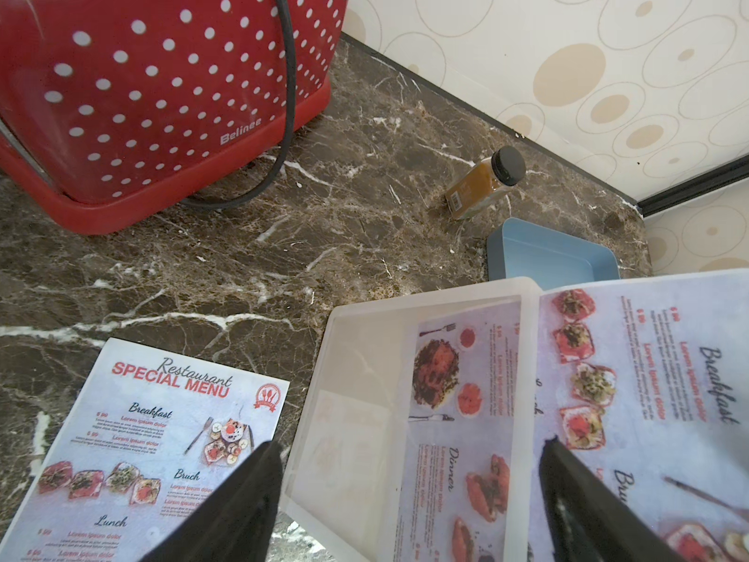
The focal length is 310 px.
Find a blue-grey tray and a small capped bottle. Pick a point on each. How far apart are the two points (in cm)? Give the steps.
Blue-grey tray: pixel (552, 252), depth: about 52.7 cm
Small capped bottle: pixel (483, 182), depth: about 38.1 cm
Difference across the image: about 16.4 cm
Depth difference = 52.7 - 38.1 = 14.6 cm
Straight-line distance = sqrt(difference across the image^2 + depth difference^2) = sqrt(16.4^2 + 14.6^2) = 22.0 cm
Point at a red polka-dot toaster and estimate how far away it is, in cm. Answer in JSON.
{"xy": [148, 96], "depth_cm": 18.2}
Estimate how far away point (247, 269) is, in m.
0.301
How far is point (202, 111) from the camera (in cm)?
22.1
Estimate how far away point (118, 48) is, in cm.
15.2
